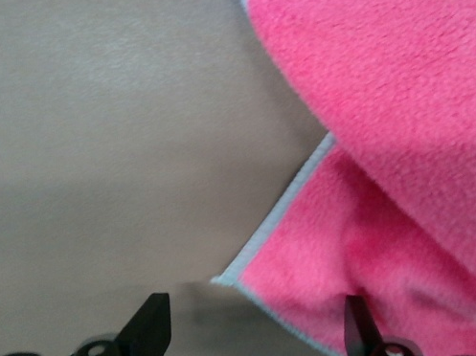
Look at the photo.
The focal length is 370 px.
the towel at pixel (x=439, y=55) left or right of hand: right
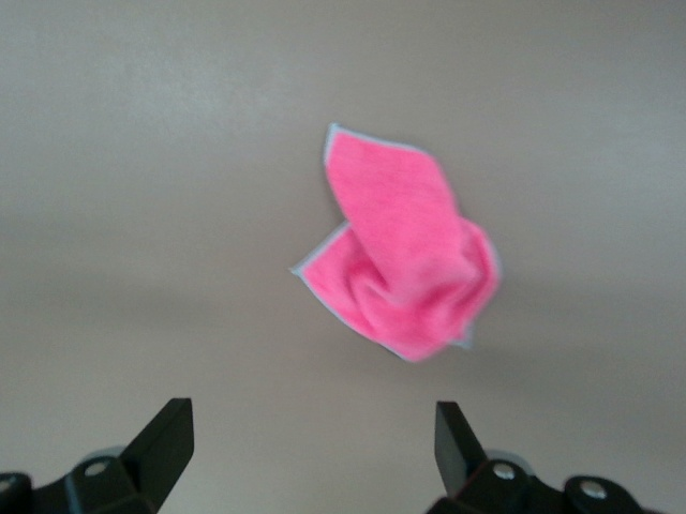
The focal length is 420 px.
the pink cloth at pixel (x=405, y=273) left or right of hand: right
